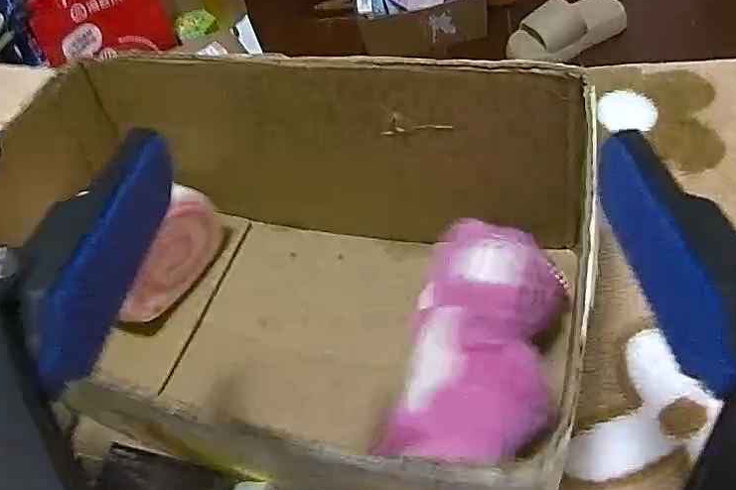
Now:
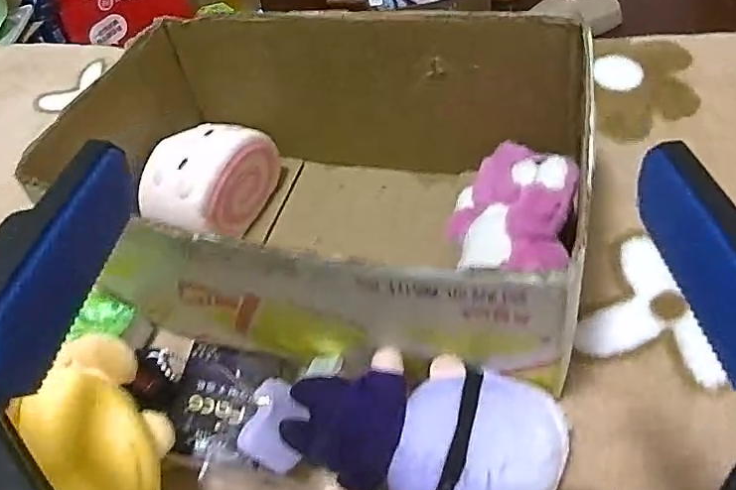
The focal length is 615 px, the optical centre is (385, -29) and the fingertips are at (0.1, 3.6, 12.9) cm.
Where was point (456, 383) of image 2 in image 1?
out of view
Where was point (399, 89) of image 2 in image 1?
[361, 144]
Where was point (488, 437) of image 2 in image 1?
out of view
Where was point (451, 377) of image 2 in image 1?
out of view
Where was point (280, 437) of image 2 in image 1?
out of view
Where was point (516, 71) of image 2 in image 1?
[503, 129]
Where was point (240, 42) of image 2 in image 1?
[173, 86]
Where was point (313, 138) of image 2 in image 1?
[260, 195]
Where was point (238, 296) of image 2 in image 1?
[145, 420]
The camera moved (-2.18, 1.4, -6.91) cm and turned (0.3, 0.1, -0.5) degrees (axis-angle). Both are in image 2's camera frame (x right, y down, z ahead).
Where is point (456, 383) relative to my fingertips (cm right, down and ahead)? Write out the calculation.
Match in image 1: out of view, so can't triangulate
Depth by eye ≈ 18.5 cm
Right of the camera ≈ 2.6 cm
Down from the camera ≈ 14.9 cm
From the fingertips = (right, down, depth) − fingertips = (2.6, 14.9, 18.5) − (0.1, 3.6, 12.9) = (2.5, 11.3, 5.6) cm
Is that point where the fingertips would close? no
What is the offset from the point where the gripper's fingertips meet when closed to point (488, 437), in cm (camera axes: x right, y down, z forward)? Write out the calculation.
Match in image 1: out of view, so can't triangulate
Depth by eye ≈ 16.3 cm
Right of the camera ≈ 3.5 cm
Down from the camera ≈ 15.9 cm
From the fingertips = (right, down, depth) − fingertips = (3.5, 15.9, 16.3) − (0.1, 3.6, 12.9) = (3.4, 12.3, 3.4) cm
Is that point where the fingertips would close? no
